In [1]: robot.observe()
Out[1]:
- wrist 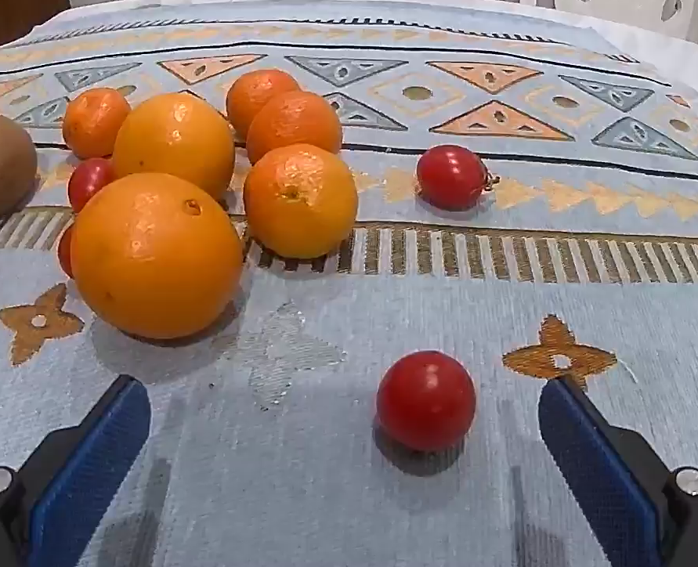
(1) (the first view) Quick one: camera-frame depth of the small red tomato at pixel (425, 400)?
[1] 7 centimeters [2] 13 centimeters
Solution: 2
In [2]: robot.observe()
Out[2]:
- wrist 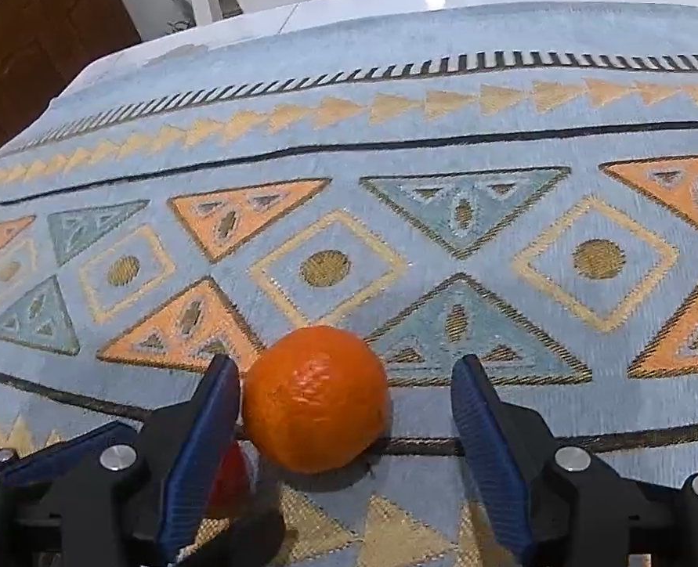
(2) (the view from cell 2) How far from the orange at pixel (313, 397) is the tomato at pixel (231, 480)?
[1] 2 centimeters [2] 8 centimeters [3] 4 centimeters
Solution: 3
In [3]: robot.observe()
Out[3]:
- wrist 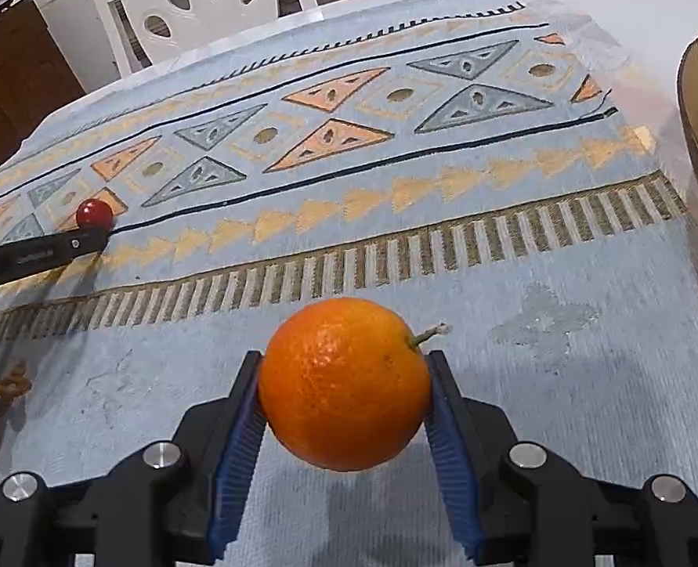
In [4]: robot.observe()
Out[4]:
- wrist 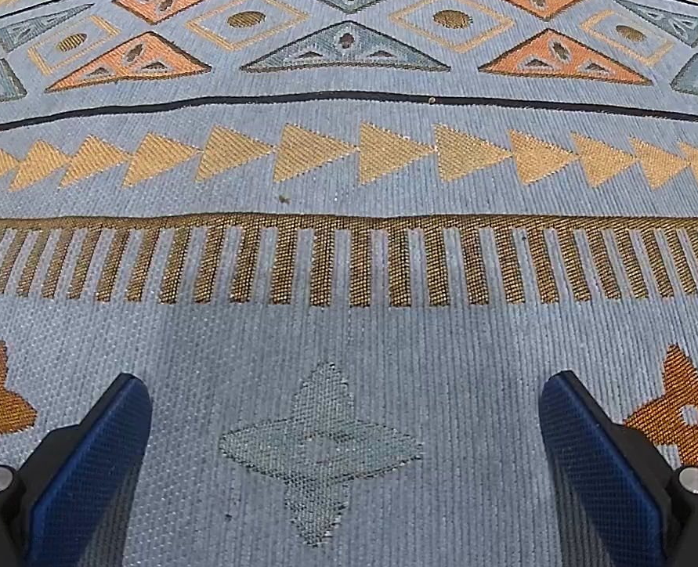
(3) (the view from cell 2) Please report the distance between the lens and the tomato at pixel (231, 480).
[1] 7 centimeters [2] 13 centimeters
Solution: 2
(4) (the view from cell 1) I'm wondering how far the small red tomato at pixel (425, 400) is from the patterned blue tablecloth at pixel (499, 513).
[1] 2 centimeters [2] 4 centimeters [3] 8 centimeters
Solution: 2
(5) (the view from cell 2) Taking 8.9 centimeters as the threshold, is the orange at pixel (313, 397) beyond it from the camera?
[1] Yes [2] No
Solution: 1
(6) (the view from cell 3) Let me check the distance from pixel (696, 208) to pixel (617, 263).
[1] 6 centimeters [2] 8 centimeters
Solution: 1
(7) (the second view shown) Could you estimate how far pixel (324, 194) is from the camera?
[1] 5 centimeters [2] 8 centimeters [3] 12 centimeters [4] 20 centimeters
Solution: 4
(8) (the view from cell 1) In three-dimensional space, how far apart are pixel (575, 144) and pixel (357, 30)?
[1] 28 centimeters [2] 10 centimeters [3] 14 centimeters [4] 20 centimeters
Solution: 4
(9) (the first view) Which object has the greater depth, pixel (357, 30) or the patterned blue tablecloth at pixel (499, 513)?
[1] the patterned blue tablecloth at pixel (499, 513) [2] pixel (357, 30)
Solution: 2
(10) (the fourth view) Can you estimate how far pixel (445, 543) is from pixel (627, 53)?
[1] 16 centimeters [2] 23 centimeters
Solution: 2
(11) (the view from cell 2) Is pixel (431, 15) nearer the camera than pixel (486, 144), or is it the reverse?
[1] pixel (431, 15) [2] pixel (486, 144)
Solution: 2
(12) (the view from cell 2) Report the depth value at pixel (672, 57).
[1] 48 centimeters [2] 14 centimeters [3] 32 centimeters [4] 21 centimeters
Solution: 4
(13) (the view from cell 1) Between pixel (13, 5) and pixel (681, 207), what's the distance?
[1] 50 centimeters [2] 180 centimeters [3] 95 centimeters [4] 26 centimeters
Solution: 2
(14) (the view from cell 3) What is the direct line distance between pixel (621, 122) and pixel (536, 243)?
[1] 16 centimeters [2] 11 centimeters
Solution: 2
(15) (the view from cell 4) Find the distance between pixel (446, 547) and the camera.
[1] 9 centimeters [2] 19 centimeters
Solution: 1
